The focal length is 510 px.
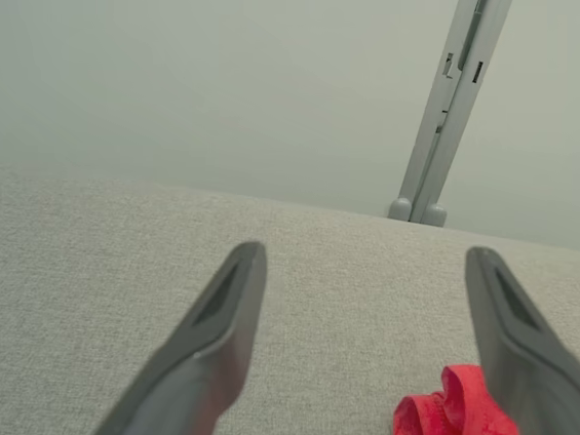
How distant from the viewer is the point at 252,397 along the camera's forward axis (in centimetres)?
27.3

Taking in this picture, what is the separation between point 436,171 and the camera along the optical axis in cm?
87.5

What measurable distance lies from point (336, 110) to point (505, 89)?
0.936 feet

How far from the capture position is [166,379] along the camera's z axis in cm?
7.3

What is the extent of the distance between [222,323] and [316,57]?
751 mm

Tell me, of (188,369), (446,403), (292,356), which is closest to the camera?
(188,369)

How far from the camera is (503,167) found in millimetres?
869

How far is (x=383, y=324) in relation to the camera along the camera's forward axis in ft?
1.12

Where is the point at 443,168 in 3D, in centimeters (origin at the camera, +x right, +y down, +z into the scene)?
(27.5, -8.8, 86.9)

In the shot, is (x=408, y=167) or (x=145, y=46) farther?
(x=408, y=167)

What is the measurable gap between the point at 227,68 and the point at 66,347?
1.931 ft

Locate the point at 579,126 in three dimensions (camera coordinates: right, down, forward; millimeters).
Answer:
(508, -162, 829)

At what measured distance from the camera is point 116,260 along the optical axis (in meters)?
0.36

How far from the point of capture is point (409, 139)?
0.85 metres

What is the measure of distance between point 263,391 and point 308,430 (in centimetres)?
3.4

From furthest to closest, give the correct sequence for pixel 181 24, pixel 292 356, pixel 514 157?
pixel 514 157
pixel 181 24
pixel 292 356

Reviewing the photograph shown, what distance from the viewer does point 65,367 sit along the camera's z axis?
0.27 m

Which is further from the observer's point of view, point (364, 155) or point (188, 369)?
point (364, 155)

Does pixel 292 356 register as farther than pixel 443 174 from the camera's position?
No

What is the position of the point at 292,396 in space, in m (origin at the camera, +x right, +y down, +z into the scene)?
(0.001, 0.099, 0.276)

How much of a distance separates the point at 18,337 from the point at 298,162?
0.62 meters

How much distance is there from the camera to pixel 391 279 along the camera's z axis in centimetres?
39.6
